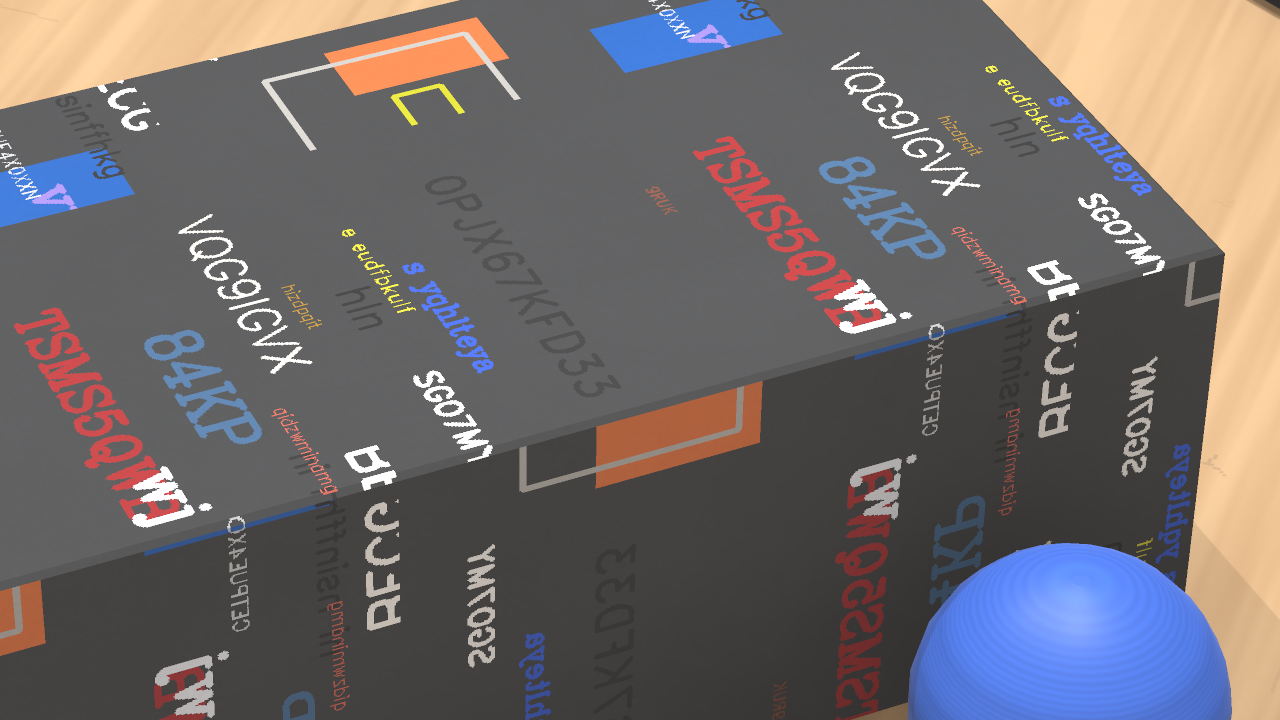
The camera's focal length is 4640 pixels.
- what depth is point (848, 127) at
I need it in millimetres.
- 642 millimeters.
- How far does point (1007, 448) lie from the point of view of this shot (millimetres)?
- 625 millimeters.
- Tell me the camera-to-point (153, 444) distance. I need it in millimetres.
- 583 millimeters.
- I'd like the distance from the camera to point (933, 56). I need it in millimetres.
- 657 millimeters.
